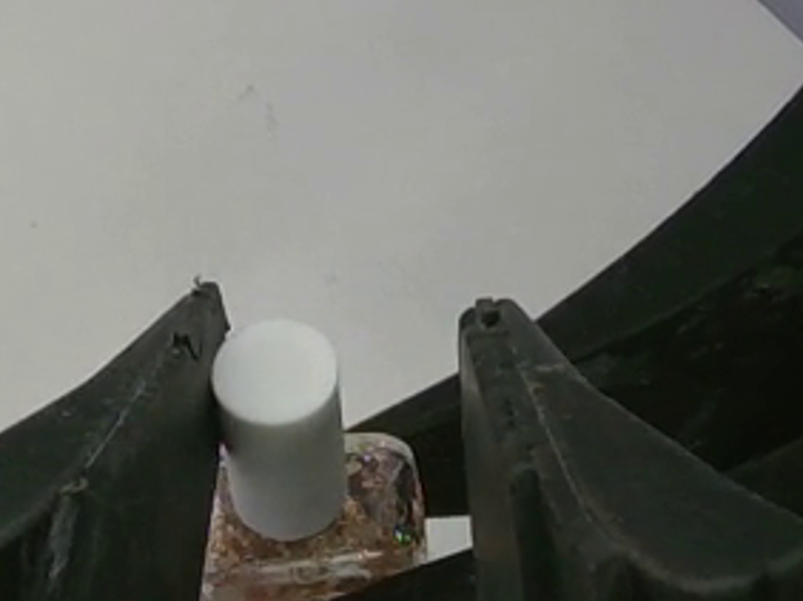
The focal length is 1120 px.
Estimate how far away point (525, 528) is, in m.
0.09
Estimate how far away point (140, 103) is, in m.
0.54
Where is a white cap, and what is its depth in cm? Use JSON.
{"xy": [274, 368], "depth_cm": 13.3}
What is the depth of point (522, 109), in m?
0.62
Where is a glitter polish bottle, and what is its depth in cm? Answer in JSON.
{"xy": [320, 505], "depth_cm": 14.8}
